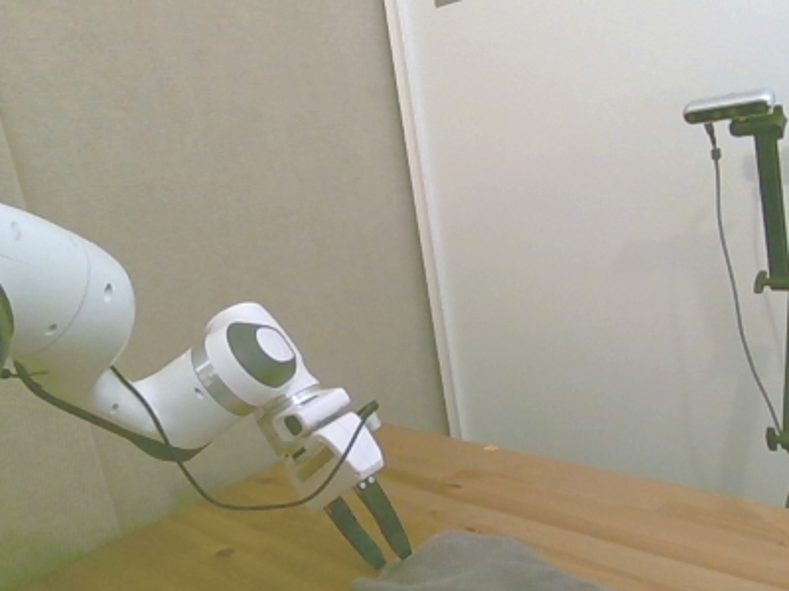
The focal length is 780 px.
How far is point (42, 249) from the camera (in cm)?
57.1
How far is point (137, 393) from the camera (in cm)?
80.3
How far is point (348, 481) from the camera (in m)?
0.869
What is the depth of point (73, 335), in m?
0.603
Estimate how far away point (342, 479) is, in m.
0.877
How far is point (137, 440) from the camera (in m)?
0.802
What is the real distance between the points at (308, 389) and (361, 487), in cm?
13.3
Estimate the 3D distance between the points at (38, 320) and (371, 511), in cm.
41.8
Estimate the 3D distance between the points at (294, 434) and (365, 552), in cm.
18.3
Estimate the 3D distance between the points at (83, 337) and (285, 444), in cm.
31.9
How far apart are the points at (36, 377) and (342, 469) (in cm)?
32.4
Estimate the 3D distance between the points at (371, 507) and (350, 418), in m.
0.103
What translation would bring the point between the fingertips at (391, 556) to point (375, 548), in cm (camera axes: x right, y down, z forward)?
-2.4, 0.1, 3.7
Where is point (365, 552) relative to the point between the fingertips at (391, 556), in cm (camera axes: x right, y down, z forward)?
-3.5, 0.3, 2.9
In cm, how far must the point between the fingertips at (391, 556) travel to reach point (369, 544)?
4.7
